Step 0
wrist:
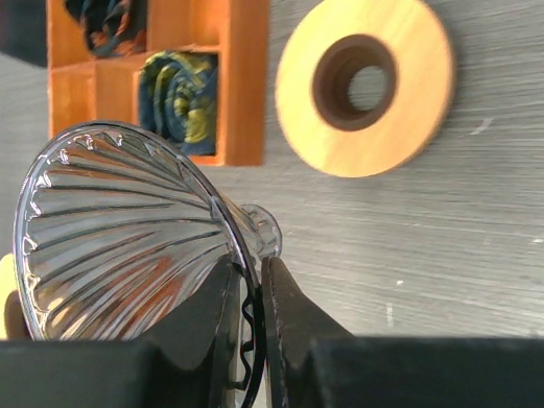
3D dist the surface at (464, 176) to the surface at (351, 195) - 77 mm
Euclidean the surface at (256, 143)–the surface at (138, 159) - 210 mm
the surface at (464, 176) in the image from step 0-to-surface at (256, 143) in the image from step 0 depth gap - 82 mm
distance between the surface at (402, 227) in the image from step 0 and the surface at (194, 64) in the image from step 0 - 191 mm
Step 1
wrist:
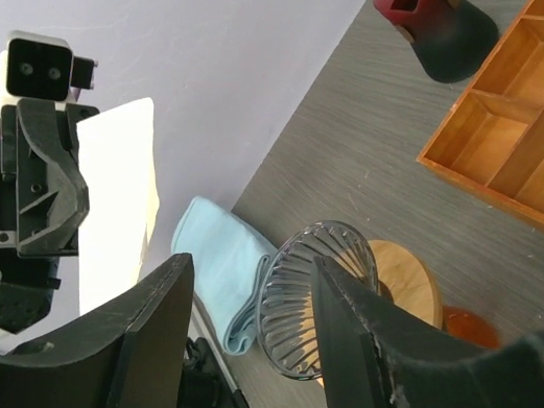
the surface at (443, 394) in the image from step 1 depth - 48 mm
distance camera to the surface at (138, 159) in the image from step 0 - 156 mm
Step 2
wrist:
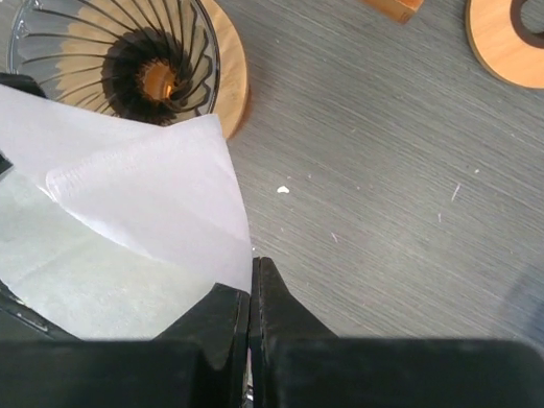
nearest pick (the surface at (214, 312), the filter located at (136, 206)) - The surface at (214, 312)
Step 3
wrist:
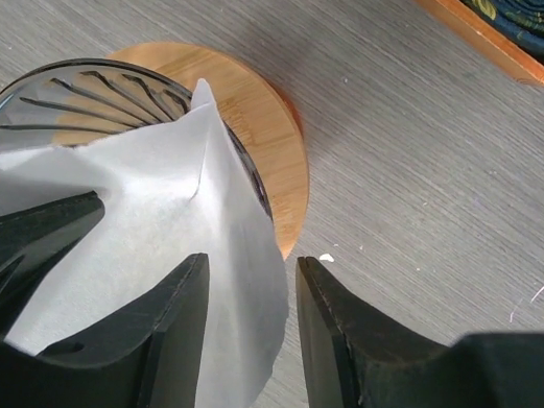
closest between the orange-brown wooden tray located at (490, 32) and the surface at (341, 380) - The surface at (341, 380)
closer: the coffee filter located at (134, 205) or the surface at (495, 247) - The coffee filter located at (134, 205)
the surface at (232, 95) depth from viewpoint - 180 mm
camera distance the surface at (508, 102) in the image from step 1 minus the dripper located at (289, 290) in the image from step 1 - 80 mm
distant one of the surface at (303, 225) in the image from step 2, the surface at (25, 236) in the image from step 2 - The surface at (303, 225) in the image from step 2
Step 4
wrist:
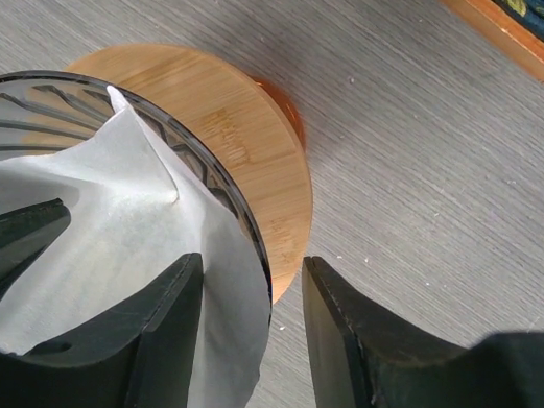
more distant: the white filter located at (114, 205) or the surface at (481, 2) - The surface at (481, 2)
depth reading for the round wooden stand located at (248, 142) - 158 mm
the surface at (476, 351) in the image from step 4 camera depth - 39 mm
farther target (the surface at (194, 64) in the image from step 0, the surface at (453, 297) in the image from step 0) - The surface at (194, 64) in the image from step 0
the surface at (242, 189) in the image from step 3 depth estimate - 135 mm
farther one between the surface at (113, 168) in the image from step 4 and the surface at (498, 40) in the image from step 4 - The surface at (498, 40) in the image from step 4
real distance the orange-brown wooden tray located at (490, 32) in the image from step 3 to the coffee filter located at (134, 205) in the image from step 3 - 205 mm
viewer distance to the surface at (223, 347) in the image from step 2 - 73 mm
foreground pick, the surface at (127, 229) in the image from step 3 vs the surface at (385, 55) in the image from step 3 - The surface at (127, 229) in the image from step 3
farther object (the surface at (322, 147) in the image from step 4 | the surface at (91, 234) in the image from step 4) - The surface at (322, 147) in the image from step 4
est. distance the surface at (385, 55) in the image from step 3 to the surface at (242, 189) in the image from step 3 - 204 mm
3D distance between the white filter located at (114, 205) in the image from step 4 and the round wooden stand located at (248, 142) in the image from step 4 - 51 mm
